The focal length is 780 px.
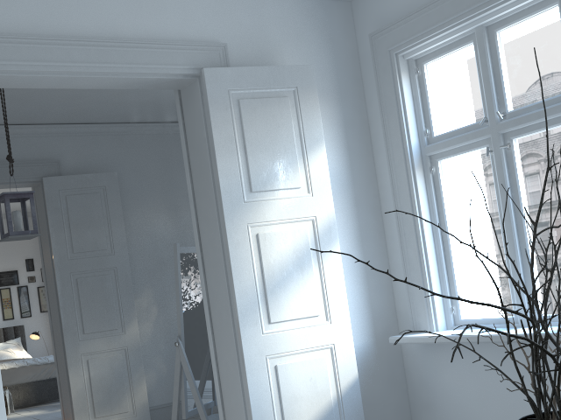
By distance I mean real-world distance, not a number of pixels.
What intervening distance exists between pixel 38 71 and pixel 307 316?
190cm

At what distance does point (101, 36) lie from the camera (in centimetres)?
398

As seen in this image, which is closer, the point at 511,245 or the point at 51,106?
the point at 511,245

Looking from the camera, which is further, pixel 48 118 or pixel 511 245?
pixel 48 118

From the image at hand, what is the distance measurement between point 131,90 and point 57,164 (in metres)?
1.18

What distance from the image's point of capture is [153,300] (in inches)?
282

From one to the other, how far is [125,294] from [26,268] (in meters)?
5.84

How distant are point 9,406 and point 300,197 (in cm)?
633

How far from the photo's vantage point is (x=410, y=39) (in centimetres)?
447

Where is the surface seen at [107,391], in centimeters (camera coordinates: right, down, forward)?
(-152, 159, 664)

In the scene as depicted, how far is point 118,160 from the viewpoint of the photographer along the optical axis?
7193 millimetres

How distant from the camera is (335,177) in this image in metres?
4.68

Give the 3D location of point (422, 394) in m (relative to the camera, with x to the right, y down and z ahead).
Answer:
(0.84, 1.10, 4.63)

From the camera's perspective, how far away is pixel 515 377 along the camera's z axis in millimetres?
4067

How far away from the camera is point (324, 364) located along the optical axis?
4261 millimetres

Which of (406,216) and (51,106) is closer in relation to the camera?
(406,216)

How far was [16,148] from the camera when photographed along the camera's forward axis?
667 cm

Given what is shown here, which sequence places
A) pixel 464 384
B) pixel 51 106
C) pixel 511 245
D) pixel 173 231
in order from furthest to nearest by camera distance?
pixel 173 231, pixel 51 106, pixel 464 384, pixel 511 245

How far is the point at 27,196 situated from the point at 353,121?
2302 mm

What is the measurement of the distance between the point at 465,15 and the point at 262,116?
116cm

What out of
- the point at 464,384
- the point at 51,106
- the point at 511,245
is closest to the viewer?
the point at 511,245

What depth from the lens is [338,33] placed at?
486cm

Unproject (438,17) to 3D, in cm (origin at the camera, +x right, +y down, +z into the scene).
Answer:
(83, -101, 429)
